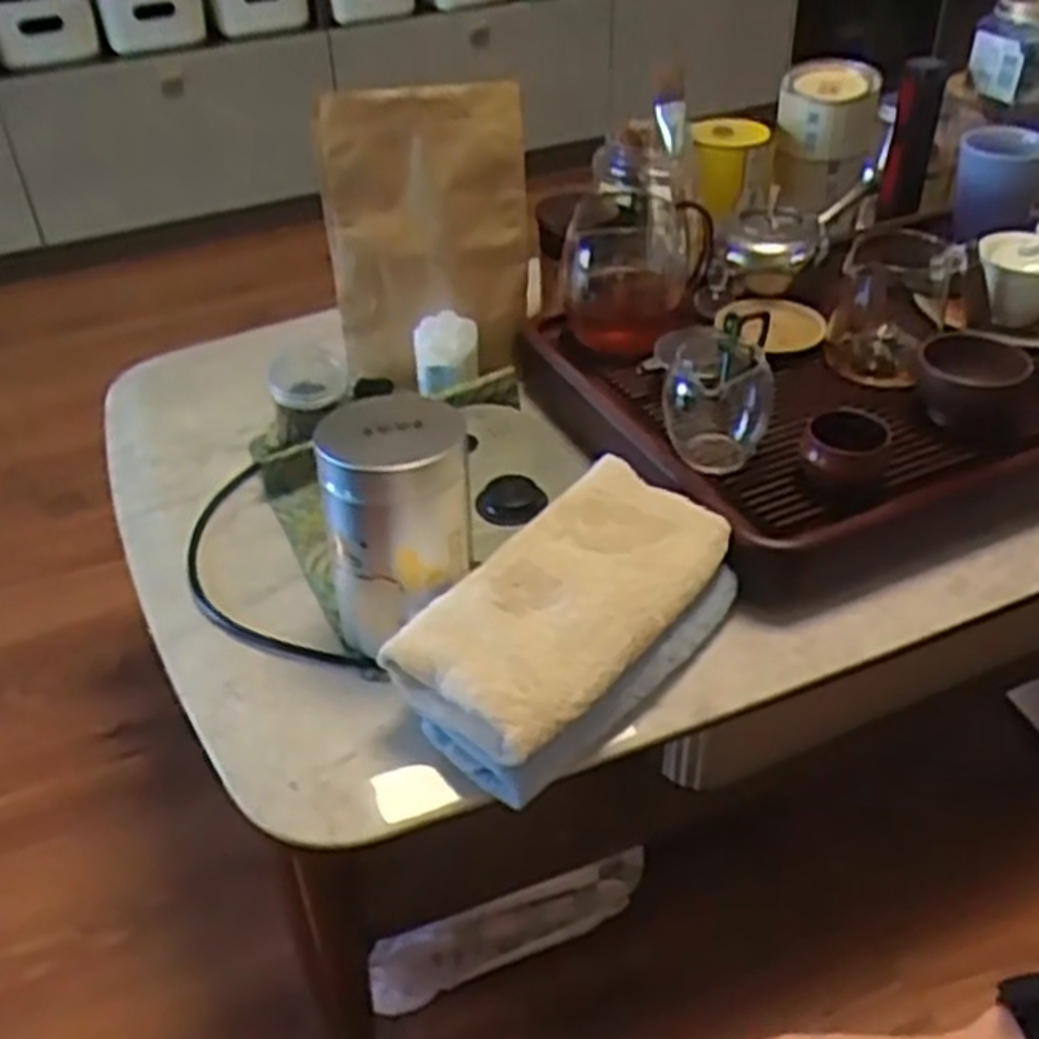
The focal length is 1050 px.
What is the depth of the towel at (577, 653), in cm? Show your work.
Endpoints: (435, 749), (715, 513)
Real size ≈ 24.0 cm
Size in pixels = √((715 - 435)² + (749 - 513)²) = 366 px
Distance from the camera = focal length × real size / size in pixels = 1050 × 24.0 / 366 = 68.9 cm
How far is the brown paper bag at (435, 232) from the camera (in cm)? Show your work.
Endpoints: (412, 87), (412, 388)
Real size ≈ 26.2 cm
Size in pixels = 388 - 87 = 301 px
Distance from the camera = focal length × real size / size in pixels = 1050 × 26.2 / 301 = 91.4 cm
